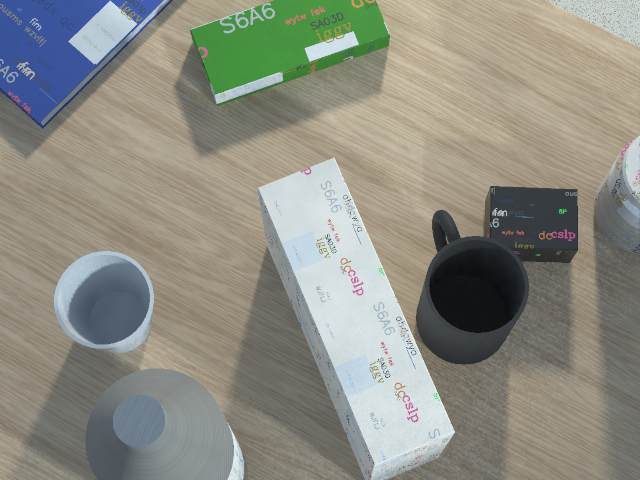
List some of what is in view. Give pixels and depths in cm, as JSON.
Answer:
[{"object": "mug", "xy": [469, 295], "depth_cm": 113.7}]

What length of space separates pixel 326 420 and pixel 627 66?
15.49 inches

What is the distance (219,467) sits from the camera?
880mm

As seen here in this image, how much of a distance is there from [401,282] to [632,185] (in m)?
0.206

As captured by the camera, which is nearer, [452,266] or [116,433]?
[116,433]

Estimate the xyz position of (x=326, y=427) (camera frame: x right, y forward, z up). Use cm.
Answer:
(0.5, 111.4, -14.8)

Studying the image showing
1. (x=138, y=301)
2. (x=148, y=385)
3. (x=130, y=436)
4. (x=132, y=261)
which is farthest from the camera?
(x=138, y=301)

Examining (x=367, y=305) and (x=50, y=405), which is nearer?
(x=367, y=305)

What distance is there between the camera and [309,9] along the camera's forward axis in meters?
1.180

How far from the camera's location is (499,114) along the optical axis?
118.1cm

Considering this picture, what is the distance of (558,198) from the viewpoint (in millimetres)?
1118

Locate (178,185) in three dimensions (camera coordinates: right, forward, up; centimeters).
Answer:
(-11.7, 116.7, 4.5)

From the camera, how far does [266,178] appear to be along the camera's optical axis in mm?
1168

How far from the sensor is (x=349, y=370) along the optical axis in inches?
37.99

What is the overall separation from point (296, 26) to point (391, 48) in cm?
8.5

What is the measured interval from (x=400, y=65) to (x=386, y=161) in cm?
8.6

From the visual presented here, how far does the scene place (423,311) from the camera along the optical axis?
3.495 feet

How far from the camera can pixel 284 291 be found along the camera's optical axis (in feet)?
3.750
